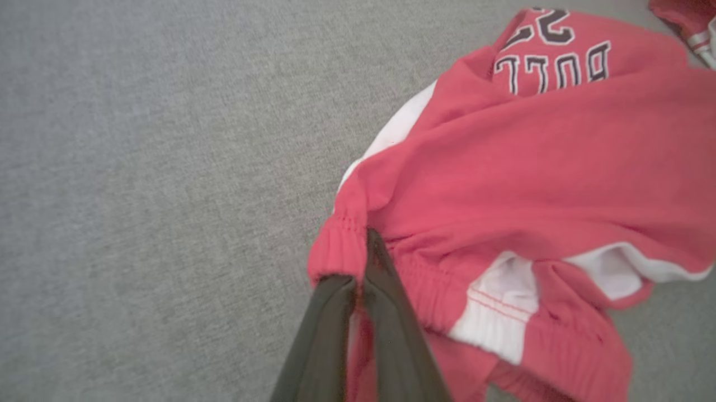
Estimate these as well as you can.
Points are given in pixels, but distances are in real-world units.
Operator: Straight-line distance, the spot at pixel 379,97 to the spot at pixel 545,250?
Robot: approx. 10.0 centimetres
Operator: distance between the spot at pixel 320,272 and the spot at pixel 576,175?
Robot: approx. 9.5 centimetres
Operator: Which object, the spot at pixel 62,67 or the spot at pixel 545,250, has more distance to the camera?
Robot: the spot at pixel 62,67
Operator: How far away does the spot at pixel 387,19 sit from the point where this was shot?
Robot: approx. 15.9 centimetres
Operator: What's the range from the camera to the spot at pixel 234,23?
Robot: approx. 13.9 centimetres
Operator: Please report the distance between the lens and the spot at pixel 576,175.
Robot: approx. 9.5 centimetres
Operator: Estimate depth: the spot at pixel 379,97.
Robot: approx. 13.7 centimetres
